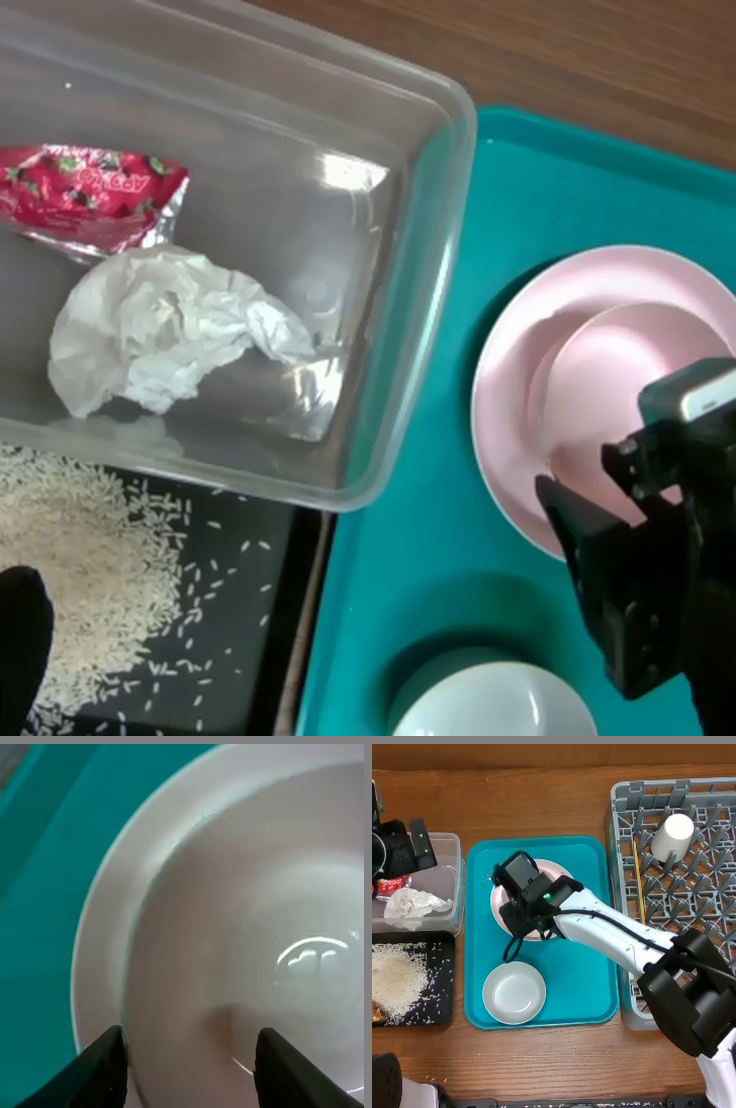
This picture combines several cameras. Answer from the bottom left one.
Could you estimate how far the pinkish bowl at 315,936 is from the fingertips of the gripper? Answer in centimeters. 6.5 cm
